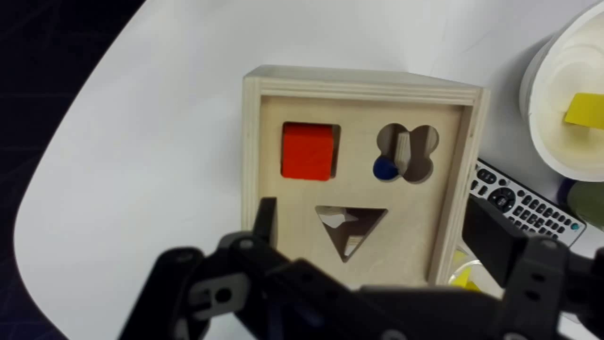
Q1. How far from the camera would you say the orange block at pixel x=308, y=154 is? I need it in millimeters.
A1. 203 millimeters

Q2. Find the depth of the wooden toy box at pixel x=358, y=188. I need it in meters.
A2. 0.221 meters

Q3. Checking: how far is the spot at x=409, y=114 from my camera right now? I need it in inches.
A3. 8.1 inches

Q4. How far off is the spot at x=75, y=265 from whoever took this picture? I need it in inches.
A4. 14.6 inches

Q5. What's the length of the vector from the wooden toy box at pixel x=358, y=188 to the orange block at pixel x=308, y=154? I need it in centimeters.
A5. 4.3 centimeters

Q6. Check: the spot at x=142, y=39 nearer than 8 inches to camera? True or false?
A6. false

